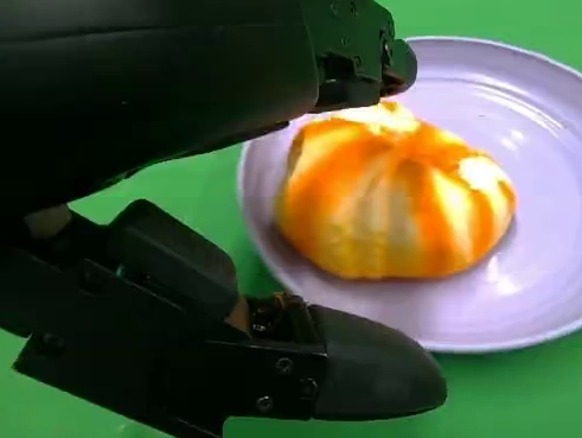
The bread near [392, 200] and the surface at [458, 42]: which is further from the camera? -> the surface at [458, 42]
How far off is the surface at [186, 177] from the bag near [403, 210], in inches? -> not in the image
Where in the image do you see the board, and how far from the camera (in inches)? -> not in view
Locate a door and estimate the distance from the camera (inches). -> not in this picture
